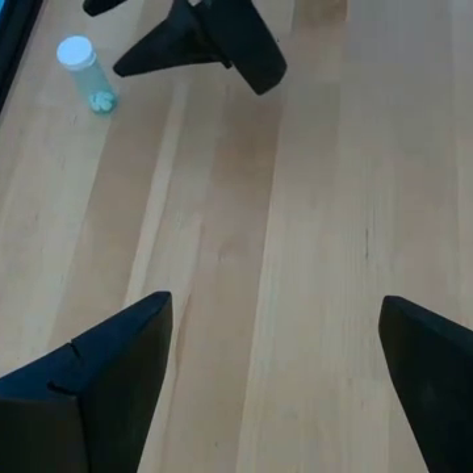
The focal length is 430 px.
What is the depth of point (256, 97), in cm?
36.0
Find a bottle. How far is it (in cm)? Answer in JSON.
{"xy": [75, 51], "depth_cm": 30.8}
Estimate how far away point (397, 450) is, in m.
0.267
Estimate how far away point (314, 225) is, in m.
0.320
